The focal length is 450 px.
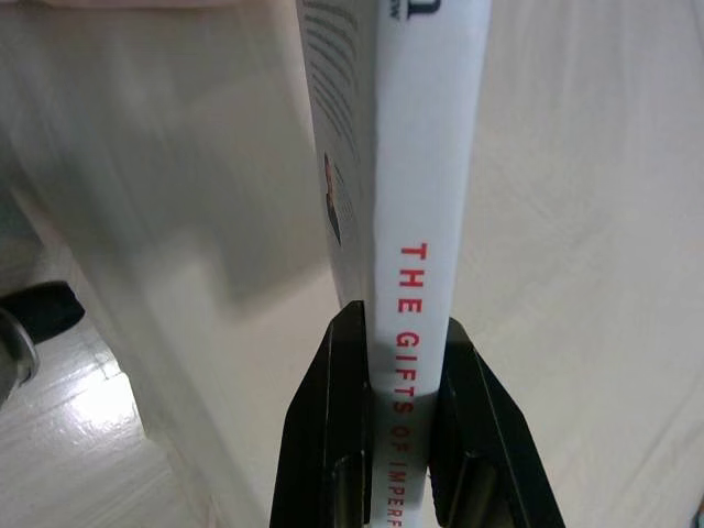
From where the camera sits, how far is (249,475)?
279 mm

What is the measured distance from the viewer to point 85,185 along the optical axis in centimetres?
24.8

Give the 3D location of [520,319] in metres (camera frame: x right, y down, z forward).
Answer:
(0.153, 0.052, 0.405)

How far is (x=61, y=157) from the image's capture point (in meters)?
0.24

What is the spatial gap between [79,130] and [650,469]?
2.189 ft

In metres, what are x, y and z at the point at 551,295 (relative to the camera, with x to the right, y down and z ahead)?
(0.194, 0.032, 0.433)

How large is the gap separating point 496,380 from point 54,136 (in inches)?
10.31

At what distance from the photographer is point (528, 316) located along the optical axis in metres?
0.41

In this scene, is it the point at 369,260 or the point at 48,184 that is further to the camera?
the point at 48,184

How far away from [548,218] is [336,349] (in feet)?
1.36

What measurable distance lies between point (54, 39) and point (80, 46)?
1.2cm

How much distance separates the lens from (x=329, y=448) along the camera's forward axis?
0.06m

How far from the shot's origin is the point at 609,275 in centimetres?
49.5

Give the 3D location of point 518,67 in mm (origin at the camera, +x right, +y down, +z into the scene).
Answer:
(163, -191, 434)

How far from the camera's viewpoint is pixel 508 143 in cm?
41.6

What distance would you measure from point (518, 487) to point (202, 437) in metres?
0.25

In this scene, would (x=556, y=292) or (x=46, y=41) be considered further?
(x=556, y=292)

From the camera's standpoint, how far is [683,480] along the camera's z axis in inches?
23.19

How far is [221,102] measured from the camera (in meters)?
0.28

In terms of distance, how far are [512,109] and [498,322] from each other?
0.20 m

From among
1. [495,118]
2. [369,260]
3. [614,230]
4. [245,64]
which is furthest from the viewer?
[614,230]

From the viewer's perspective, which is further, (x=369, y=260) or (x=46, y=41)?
(x=46, y=41)

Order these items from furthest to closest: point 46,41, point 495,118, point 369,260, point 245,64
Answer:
point 495,118
point 245,64
point 46,41
point 369,260
